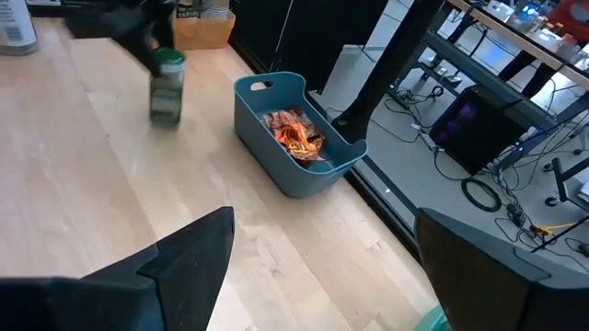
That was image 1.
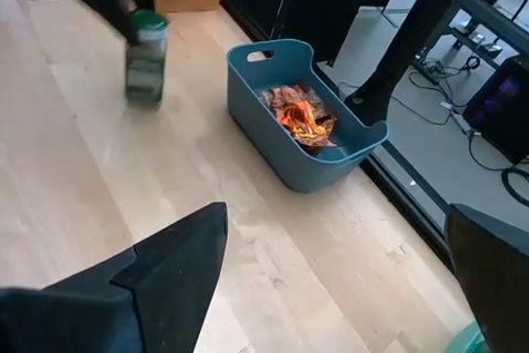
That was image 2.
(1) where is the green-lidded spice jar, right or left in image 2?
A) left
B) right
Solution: A
